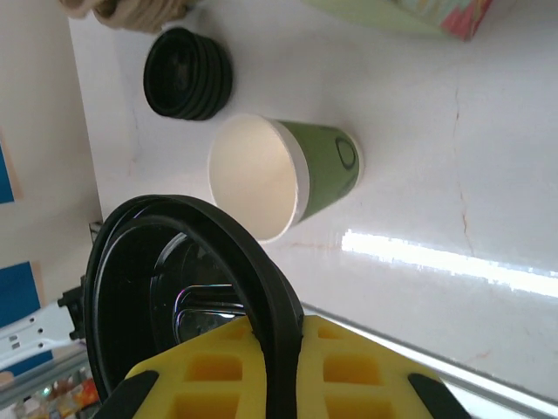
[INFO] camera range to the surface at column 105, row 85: 0.57m
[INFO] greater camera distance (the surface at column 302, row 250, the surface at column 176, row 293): The surface at column 302, row 250
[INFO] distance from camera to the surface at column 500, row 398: 0.26m
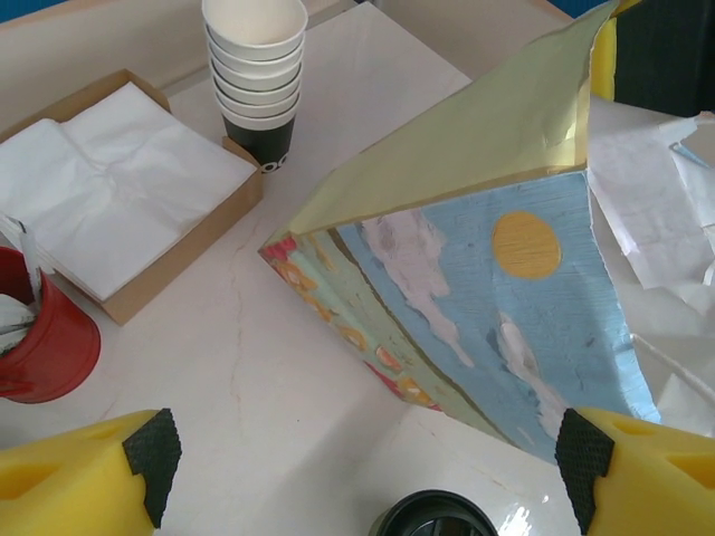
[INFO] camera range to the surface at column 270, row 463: 0.39m
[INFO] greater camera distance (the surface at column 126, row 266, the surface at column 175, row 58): The surface at column 175, row 58
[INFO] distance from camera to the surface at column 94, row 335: 0.40m
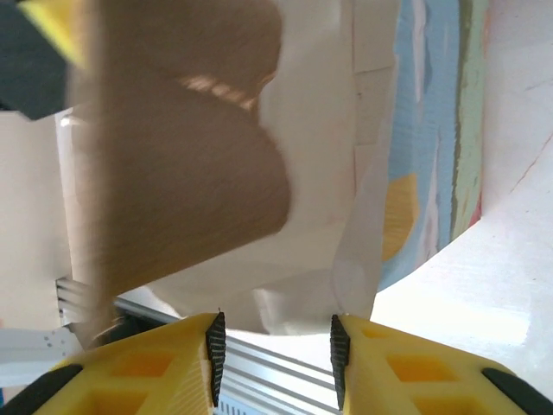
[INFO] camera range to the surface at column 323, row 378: 0.40m
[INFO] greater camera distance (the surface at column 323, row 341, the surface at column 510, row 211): The surface at column 323, row 341
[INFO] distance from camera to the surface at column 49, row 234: 0.77m
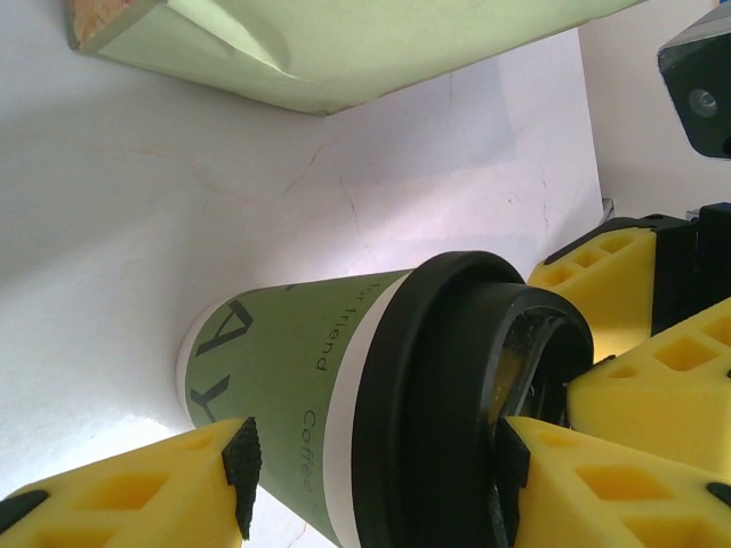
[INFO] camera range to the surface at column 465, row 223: 0.32m
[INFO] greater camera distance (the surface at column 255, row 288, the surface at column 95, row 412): The surface at column 255, row 288
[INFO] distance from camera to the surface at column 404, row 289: 0.10m
